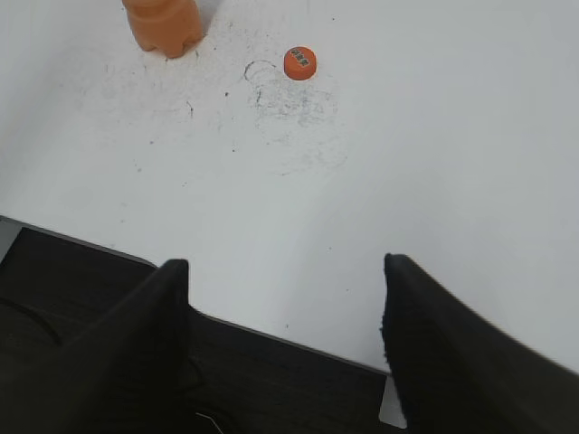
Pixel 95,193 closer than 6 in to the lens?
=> No.
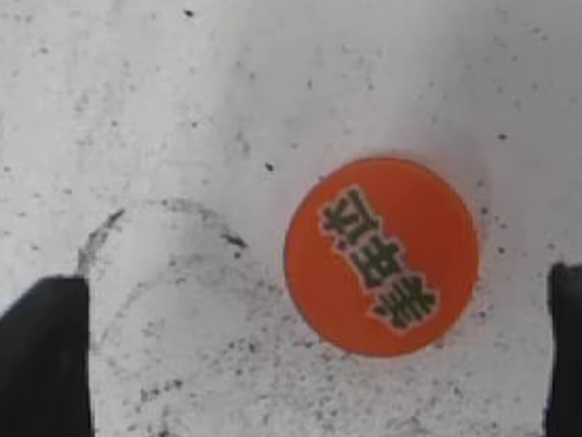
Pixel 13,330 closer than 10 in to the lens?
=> Yes.
